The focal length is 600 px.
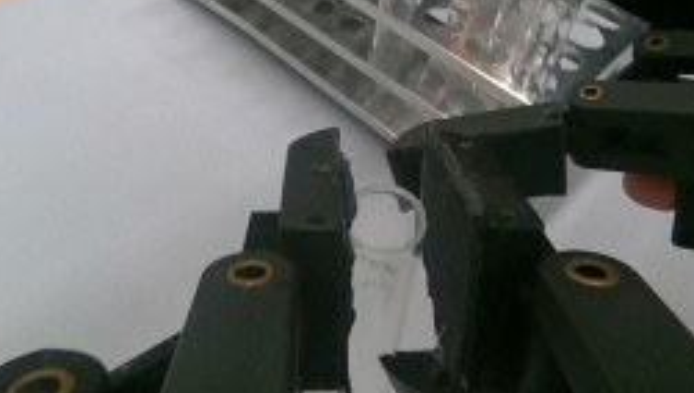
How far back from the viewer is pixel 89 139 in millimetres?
281

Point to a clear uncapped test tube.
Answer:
[380,256]

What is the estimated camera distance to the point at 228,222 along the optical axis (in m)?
0.26

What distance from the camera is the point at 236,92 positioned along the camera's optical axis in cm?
31.7

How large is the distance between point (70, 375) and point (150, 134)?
24.3cm

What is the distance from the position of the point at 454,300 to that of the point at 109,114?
250 mm

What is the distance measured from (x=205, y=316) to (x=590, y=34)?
0.840ft

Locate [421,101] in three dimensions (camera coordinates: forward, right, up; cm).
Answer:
(27.3, 3.4, 4.3)

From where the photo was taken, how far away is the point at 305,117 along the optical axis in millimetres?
313

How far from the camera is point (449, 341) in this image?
9.1 cm

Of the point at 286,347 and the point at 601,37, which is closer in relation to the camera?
the point at 286,347

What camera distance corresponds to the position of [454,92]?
0.27 meters

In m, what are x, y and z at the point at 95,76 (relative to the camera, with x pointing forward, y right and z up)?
(0.308, -0.133, 0.063)

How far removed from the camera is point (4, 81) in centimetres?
29.5

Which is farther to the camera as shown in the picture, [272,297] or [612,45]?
[612,45]

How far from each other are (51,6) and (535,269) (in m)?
0.35

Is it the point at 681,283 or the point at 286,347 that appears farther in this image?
the point at 681,283

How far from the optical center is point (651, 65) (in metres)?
0.15
